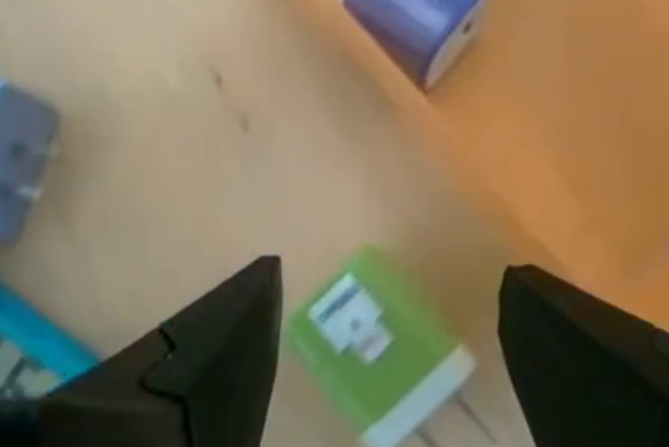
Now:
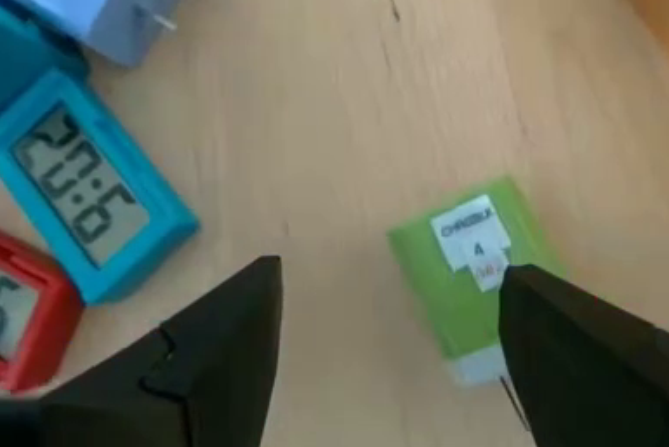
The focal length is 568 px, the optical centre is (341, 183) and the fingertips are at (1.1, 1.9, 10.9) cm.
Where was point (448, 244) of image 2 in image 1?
[328, 328]
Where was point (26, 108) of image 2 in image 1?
out of view
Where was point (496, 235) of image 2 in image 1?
[366, 308]
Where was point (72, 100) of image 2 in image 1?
out of view
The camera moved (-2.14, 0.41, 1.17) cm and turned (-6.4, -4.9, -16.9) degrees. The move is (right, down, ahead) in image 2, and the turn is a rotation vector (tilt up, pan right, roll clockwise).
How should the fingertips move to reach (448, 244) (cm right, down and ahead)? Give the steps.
Same point in image 1: (328, 328)
Lens distortion: small
Corrected for the turn = (328, 328) rotated by (6.4, 4.9, 16.9) degrees = (344, 260)
Shift in x = 344 - 448 = -104 px
Pixels from centre = 344 - 341 = 3 px
Depth = (focal length · move right - pixels from centre · move ahead) / shift = (568 · (-2.14) - 3 · 1.17) / (-104) = (-1215.52 - 3.51) / (-104) = -1219.03 / (-104) = 11.7 cm
Right of the camera = (x - centre x) · depth / focal length = (448 - 341) · 11.7 / 568 = 2.2 cm
Down from the camera = (y - centre y) · depth / focal length = (244 - 183) · 11.7 / 568 = 1.3 cm
Offset = (right, down, depth) - fingertips = (2.2, 1.3, 11.7) - (1.1, 1.9, 10.9) = (1.1, -0.6, 0.8) cm
If I closed now, would that point be between the fingertips? maybe
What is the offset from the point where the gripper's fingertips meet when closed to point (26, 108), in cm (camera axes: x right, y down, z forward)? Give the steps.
Same point in image 1: out of view, so can't triangulate
Depth ≈ 15.9 cm
Right of the camera = (x - centre x) · depth / focal length = (26 - 341) · 15.9 / 568 = -8.8 cm
Down from the camera = (y - centre y) · depth / focal length = (108 - 183) · 15.9 / 568 = -2.1 cm
Offset = (right, down, depth) - fingertips = (-8.8, -2.1, 15.9) - (1.1, 1.9, 10.9) = (-9.9, -4.0, 5.0) cm
If I closed now, would that point be between the fingertips? no
